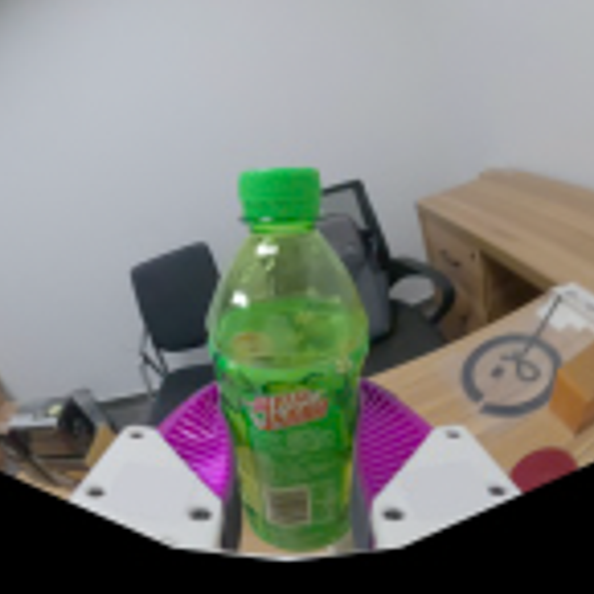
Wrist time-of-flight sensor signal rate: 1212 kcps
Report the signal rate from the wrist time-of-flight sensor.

1212 kcps

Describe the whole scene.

A partly filled green bottle is held upright close to the camera, between white gripper parts with ribbed purple fingers. Behind it are dark chairs, a light wooden desk with a few items on it, and a wooden cabinet. Plain pale walls fill the background.

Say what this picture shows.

A green plastic drink bottle stands between the jaws of a gripper, with an office-like room behind it.

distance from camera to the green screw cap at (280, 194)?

0.095 metres

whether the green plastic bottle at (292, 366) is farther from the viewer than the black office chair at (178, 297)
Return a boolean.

False

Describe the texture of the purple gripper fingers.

They have a ribbed texture with many thin parallel lines.

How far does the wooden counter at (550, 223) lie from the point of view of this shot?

0.707 metres

